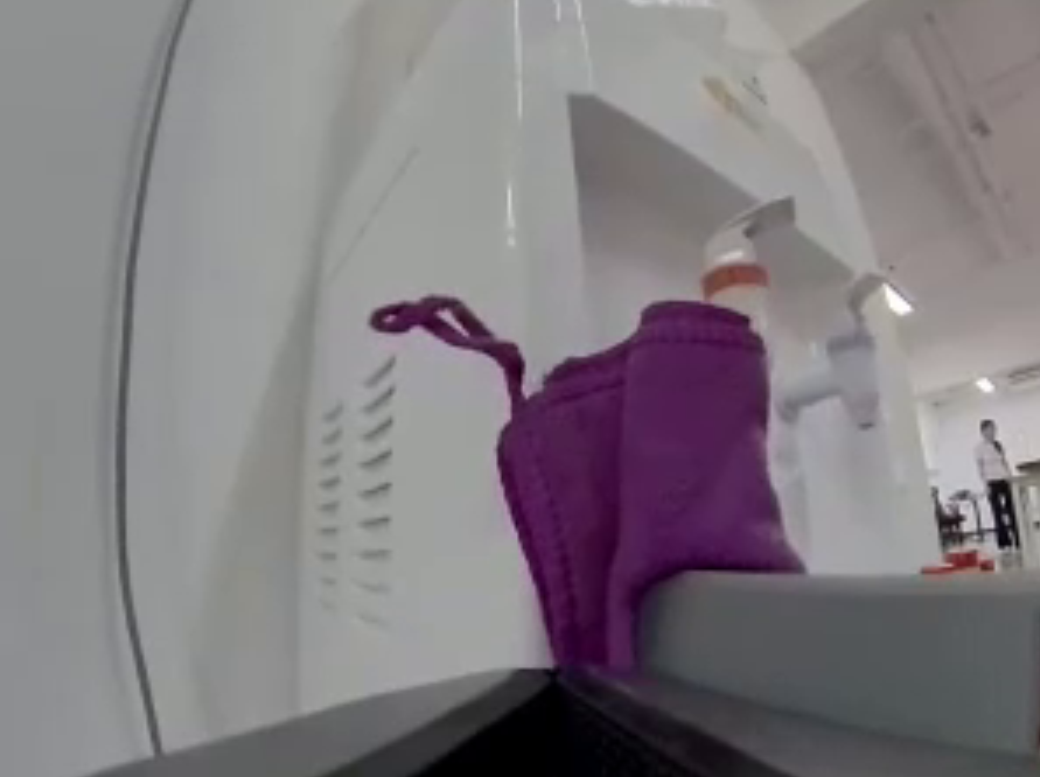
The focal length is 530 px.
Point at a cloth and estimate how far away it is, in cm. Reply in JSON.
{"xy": [635, 477], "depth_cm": 10.3}
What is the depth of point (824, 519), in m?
0.278
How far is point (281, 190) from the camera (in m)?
0.395
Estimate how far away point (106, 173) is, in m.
0.310
